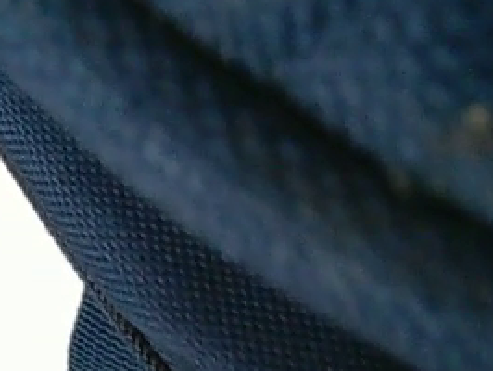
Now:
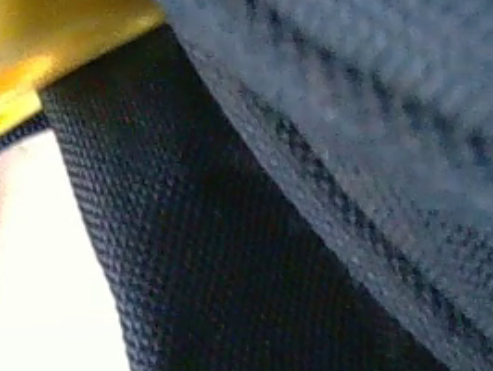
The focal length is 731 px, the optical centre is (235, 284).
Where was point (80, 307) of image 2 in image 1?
out of view
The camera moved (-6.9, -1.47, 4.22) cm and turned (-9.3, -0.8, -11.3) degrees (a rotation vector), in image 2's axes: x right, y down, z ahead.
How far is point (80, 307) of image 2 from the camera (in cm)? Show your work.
Same point in image 1: out of view, so can't triangulate
Depth ≈ 14.5 cm
